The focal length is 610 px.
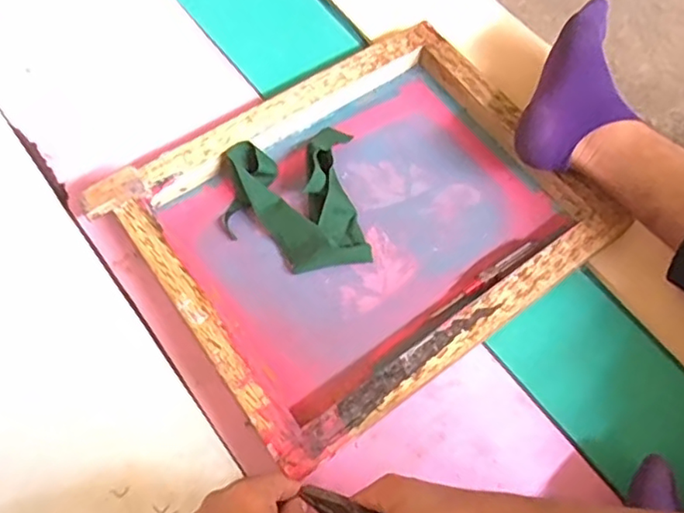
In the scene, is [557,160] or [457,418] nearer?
[457,418]

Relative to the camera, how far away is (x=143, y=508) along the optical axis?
1.825 ft

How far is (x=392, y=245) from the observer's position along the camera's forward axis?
2.244 ft

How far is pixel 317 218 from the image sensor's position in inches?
26.55

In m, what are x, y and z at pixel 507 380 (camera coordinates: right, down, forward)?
(0.169, 0.126, 0.624)

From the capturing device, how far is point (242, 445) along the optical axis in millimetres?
580

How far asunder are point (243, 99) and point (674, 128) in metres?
0.56

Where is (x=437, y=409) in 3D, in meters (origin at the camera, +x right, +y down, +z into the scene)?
(0.095, 0.154, 0.612)

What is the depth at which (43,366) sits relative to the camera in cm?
61.2

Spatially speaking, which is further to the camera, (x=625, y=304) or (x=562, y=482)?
(x=625, y=304)

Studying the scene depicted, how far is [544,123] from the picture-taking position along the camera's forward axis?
68.3cm

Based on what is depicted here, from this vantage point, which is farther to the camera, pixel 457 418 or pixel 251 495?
pixel 457 418

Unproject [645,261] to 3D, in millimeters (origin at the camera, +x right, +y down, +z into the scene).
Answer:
(326, 5, 656)

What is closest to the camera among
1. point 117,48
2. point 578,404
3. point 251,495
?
point 251,495

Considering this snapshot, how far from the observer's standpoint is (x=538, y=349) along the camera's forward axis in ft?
2.11

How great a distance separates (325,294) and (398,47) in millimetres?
336

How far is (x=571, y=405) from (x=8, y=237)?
625 mm

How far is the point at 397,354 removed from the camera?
62.2cm

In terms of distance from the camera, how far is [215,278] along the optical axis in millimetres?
651

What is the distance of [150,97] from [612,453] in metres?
0.66

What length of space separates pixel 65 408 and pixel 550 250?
1.700 feet

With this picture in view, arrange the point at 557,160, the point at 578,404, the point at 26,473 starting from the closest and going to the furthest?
the point at 26,473 < the point at 578,404 < the point at 557,160

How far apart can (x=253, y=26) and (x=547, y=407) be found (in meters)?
0.59
